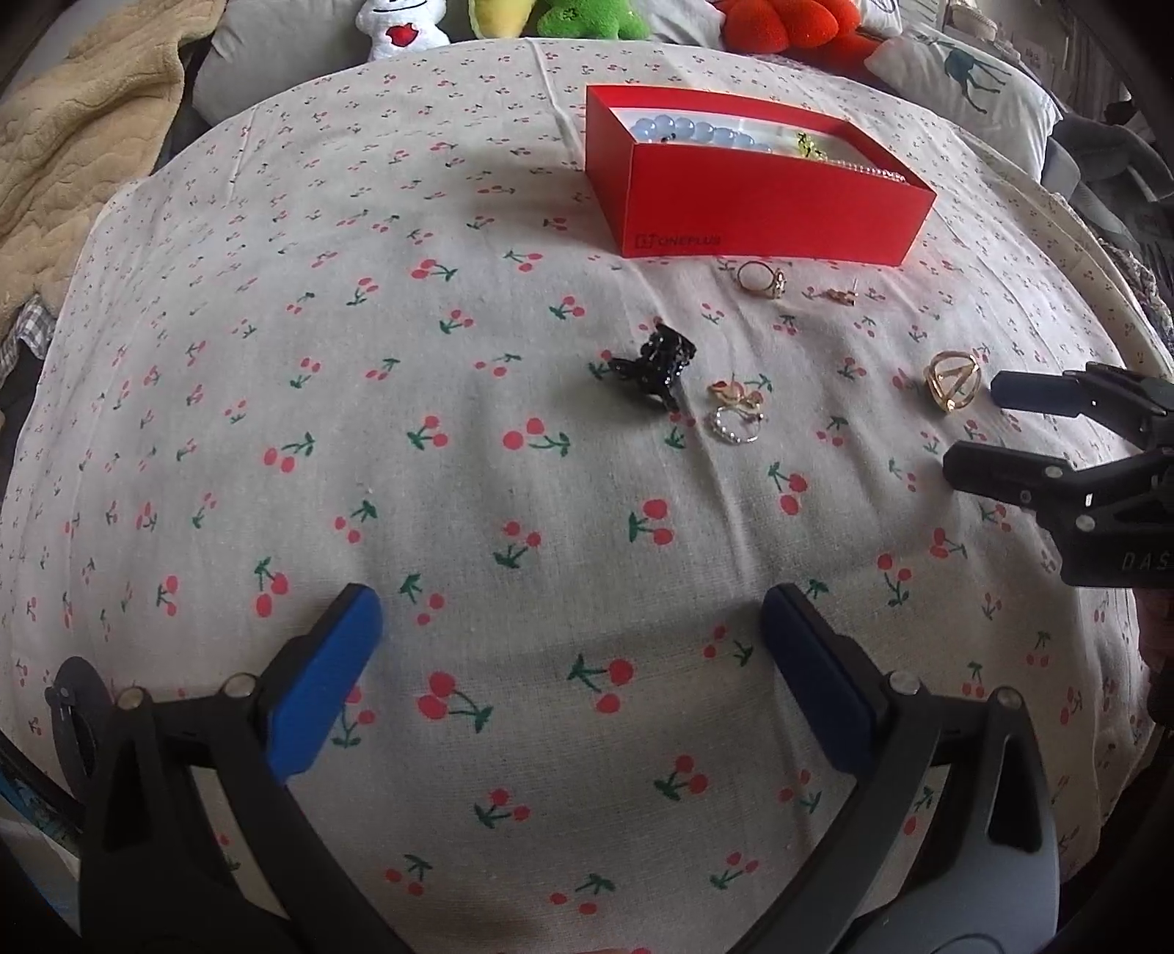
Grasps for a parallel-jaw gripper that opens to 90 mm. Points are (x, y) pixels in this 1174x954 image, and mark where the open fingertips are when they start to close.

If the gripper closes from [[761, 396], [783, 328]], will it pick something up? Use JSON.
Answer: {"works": false, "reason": "misses"}

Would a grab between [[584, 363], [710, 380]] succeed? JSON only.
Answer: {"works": false, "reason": "slips"}

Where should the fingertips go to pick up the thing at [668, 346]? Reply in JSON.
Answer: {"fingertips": [[567, 333], [747, 419]]}

